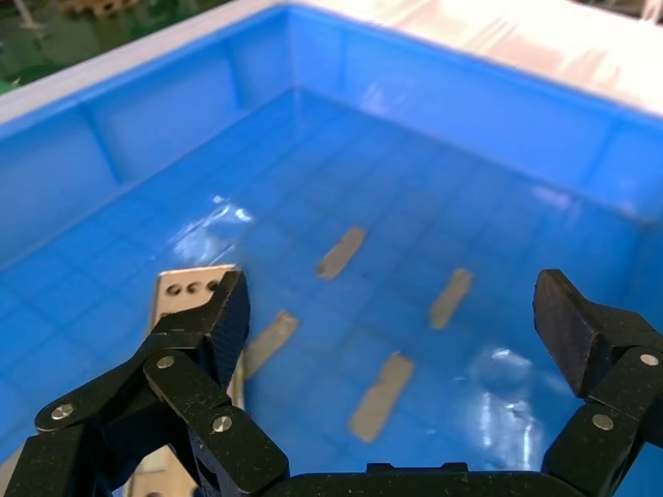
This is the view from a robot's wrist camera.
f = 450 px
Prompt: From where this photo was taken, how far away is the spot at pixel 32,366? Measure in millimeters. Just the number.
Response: 243

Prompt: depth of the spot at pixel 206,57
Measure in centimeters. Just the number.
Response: 35.2

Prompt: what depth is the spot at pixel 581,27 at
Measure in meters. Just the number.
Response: 0.550

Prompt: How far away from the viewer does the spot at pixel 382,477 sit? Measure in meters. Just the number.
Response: 0.071

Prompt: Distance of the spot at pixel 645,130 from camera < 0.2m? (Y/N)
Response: N

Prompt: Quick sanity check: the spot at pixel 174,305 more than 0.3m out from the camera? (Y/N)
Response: N

